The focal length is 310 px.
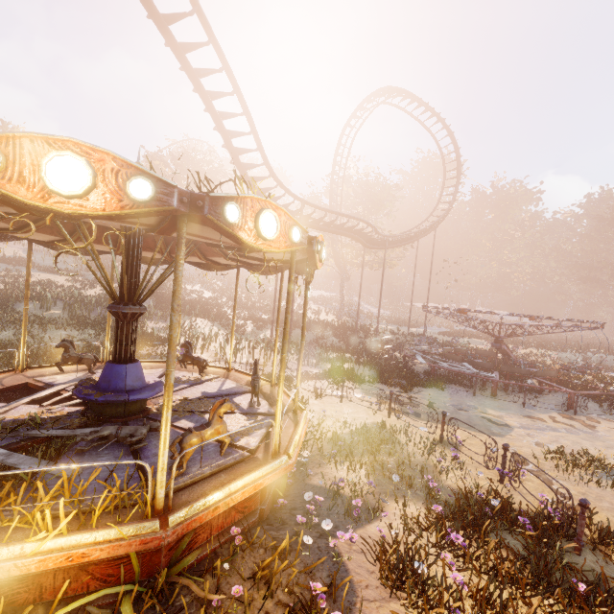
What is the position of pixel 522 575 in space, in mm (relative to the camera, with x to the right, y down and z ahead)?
(3149, 3920, 4488)

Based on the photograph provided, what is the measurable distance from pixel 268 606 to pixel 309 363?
15553 mm

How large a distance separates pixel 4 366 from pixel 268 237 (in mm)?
12658

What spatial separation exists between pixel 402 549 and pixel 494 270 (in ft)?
258

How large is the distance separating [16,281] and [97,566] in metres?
28.2

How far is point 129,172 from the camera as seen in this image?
2.92 m

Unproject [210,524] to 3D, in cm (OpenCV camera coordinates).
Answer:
(-134, 301, 426)

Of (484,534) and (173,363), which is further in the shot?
(484,534)

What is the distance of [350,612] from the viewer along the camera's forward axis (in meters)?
3.71

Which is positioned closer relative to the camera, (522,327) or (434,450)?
(434,450)

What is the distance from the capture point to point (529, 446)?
966 centimetres

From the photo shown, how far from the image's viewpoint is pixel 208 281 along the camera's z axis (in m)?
43.3

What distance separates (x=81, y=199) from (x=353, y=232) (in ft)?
68.2

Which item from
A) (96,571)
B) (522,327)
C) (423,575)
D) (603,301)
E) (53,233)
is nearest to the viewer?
(96,571)

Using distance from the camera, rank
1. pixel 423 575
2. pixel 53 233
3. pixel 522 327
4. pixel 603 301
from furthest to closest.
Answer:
1. pixel 603 301
2. pixel 522 327
3. pixel 53 233
4. pixel 423 575

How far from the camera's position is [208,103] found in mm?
12875

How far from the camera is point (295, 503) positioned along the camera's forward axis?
635 centimetres

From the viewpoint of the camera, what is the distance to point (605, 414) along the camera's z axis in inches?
535

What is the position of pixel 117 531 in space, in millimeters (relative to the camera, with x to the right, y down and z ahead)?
(-1936, 2299, 3137)

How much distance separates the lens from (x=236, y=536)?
440 cm

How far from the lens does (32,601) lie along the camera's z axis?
3.21 m

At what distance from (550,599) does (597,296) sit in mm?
94855

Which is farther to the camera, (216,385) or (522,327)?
(522,327)
